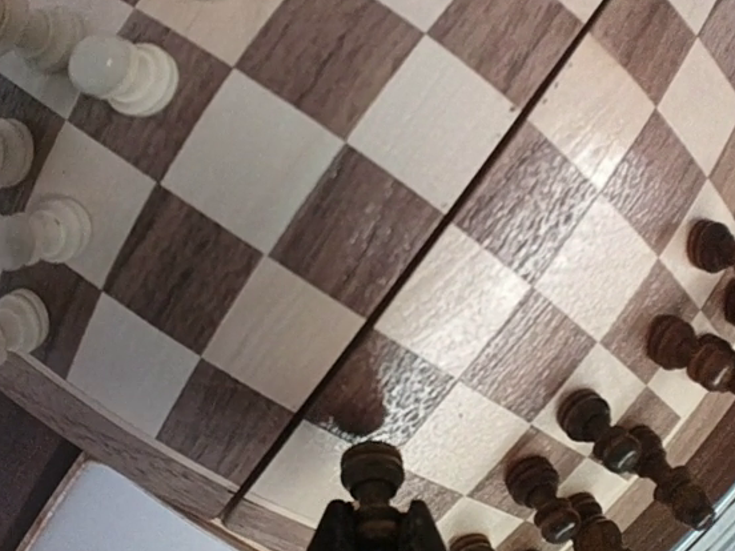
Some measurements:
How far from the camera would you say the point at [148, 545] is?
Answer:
15 cm
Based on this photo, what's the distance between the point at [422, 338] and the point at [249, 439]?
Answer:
5 cm
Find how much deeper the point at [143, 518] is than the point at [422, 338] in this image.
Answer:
4 cm
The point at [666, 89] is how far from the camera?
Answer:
10 cm
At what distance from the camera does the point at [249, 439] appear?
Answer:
11 cm
